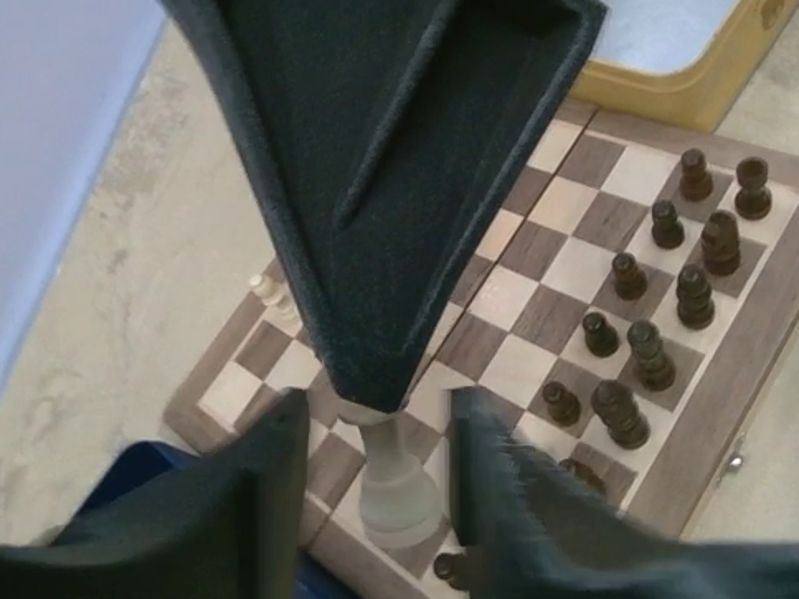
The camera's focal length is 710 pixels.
1. to reach the board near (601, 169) do the jaws go right? Return a boolean.
True
2. How far ahead, along the approach direction, is the board from the gripper fingers in meters?
0.226 meters.
